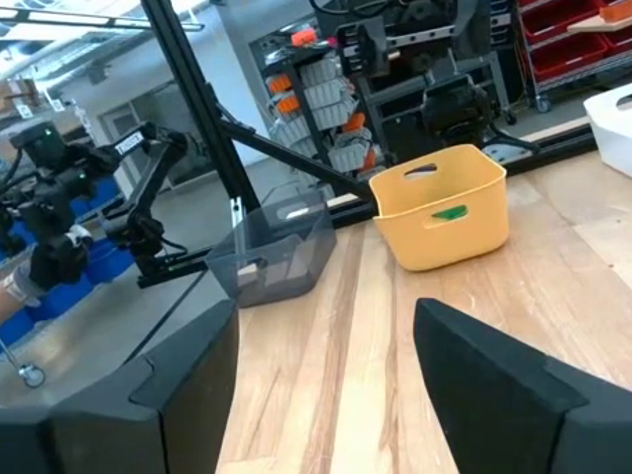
### Is the separation between the spot at 215,258 and the camera under 1 meter? Return a boolean.
true

### Depth to the spot at 467,94, please. Tell me briefly.
The camera is 0.638 meters from the spot at 467,94.

### Which is the closer of the two, the spot at 147,453 or the spot at 376,433? Tell me briefly.
The spot at 147,453 is closer.

### How far away from the viewer does the spot at 625,57 sit? Tell me briefly.
Approximately 3.486 meters.

### Find the distance between the spot at 467,283 and the camera. Tell me briefly.
Looks like 0.460 meters.

### Let me check the distance from the spot at 215,258 to the spot at 467,94. Tell me briefly.
I get 0.413 meters.

